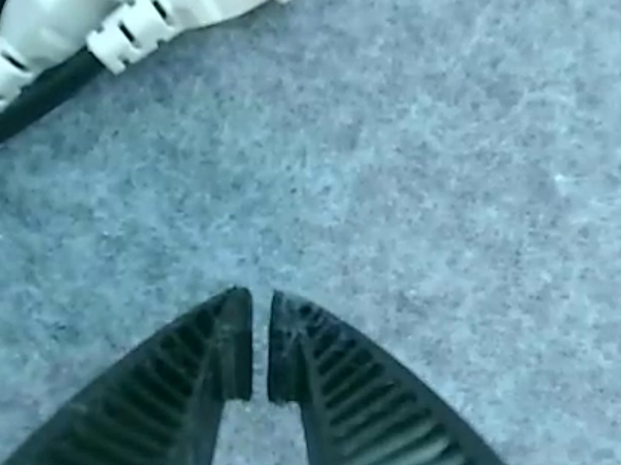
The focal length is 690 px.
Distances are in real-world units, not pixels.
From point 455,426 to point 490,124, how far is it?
6.4 cm

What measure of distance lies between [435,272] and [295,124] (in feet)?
0.132

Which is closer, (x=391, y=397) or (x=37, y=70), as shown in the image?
(x=391, y=397)

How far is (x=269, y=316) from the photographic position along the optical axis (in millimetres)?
134

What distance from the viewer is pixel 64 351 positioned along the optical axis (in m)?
0.135

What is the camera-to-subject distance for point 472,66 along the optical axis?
0.134 meters

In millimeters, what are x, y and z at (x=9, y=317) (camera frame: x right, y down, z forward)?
(-58, 16, 134)

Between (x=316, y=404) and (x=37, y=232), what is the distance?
0.068 metres

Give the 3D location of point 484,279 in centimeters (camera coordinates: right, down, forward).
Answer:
(3.4, 0.9, 13.7)

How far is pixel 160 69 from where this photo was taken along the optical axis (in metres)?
0.131

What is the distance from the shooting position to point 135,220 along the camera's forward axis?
13.3cm

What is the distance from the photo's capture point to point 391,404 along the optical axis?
99 millimetres

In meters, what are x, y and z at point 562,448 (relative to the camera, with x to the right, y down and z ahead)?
(0.050, 0.043, 0.141)

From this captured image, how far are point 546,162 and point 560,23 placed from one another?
0.090 ft

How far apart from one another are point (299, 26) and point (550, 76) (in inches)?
1.98

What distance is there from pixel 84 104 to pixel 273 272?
0.049 metres

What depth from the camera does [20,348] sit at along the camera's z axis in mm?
134

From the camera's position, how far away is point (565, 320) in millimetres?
139

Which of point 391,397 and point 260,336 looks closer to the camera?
point 391,397

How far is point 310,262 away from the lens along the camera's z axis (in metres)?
0.135

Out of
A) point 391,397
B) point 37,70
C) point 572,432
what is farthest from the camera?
point 572,432

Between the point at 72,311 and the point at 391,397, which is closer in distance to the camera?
the point at 391,397

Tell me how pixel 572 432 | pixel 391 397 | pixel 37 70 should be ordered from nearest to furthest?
pixel 391 397 → pixel 37 70 → pixel 572 432
